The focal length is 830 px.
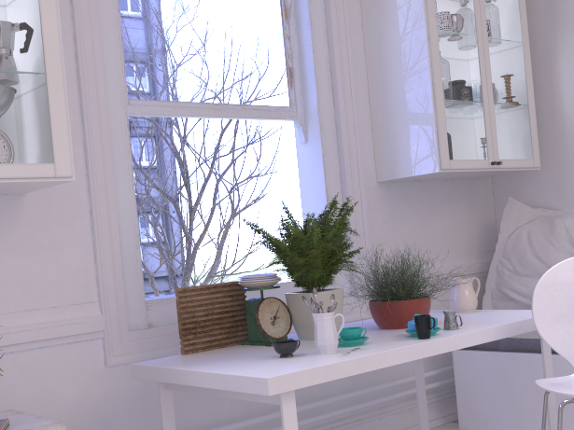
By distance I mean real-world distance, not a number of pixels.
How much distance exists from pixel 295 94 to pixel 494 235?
1.49m

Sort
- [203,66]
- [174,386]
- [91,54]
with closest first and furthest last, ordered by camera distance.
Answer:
[174,386] → [91,54] → [203,66]

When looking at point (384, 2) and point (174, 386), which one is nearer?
point (174, 386)

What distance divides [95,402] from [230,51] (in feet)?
5.43

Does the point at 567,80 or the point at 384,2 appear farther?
the point at 567,80

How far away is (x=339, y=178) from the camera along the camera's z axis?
395 centimetres

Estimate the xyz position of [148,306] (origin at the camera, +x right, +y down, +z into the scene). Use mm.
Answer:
(-539, 357, 3211)

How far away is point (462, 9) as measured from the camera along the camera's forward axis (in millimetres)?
3972

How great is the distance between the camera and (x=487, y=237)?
4612 mm

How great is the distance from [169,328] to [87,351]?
14.1 inches

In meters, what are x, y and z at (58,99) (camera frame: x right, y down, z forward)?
(-0.71, -0.36, 2.57)

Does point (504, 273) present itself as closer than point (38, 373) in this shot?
No

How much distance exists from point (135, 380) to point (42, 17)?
1.36 meters

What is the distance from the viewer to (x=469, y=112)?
3944mm

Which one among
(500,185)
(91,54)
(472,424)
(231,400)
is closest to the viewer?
(91,54)

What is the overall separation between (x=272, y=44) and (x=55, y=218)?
1.45 meters

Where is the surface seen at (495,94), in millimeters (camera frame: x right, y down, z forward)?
(1018, -588, 4088)

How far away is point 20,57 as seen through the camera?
2.50m

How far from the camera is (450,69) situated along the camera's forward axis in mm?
3874

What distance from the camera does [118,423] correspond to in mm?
3040

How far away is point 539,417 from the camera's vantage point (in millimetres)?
3661

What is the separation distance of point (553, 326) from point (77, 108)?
1.86 meters

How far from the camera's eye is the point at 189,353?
2896 millimetres
